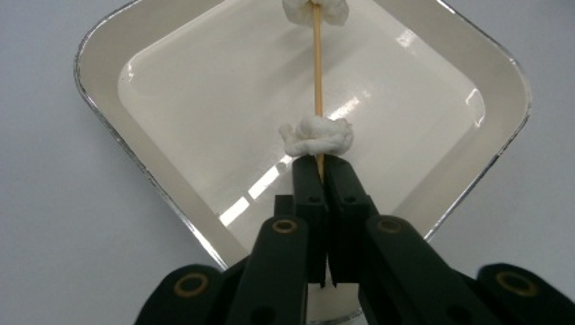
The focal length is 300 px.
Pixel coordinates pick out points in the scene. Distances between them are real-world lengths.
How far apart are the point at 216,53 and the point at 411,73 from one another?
0.313ft

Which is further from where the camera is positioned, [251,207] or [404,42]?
[404,42]

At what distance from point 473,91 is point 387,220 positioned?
0.112m

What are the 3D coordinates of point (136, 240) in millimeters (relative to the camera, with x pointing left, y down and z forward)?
(58, 30, 111)

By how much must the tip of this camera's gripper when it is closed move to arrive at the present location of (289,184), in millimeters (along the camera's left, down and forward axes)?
(9, 2, 7)

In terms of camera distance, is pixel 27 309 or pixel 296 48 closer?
pixel 27 309

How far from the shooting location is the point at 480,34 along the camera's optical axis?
0.135 m

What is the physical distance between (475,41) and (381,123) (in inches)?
2.37

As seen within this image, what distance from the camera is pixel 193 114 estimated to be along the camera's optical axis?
0.128 metres

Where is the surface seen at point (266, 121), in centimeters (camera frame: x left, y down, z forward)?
(0.9, -1.8, 13.0)

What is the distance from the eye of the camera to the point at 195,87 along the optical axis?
0.436ft

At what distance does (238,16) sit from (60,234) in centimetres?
12.4

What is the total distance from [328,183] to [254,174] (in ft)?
0.139

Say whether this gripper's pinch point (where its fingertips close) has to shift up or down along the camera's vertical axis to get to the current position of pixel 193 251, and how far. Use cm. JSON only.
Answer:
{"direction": "down", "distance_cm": 2.6}

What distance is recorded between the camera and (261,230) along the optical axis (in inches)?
2.70

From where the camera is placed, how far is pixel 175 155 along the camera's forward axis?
0.122m

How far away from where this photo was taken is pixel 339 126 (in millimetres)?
96

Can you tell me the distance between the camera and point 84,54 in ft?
0.378

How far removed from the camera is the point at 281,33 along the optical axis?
0.147 m

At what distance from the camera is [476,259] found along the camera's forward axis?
119mm

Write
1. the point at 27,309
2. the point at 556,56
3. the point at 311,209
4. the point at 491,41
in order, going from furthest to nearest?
the point at 556,56, the point at 491,41, the point at 27,309, the point at 311,209

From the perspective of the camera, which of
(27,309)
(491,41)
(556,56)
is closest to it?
(27,309)

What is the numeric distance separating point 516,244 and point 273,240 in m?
0.116

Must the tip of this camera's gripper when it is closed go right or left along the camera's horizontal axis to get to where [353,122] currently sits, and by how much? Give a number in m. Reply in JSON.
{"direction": "right", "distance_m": 0.020}

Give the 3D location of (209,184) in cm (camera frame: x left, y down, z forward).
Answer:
(3.2, 0.9, 11.9)

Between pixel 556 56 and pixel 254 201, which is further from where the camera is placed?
pixel 556 56

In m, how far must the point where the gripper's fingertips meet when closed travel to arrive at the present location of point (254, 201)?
0.025
